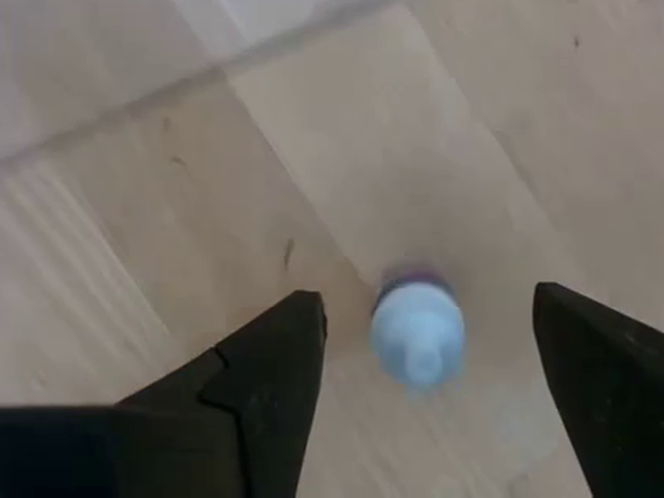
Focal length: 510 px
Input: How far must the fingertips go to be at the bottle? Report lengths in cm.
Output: 0.4
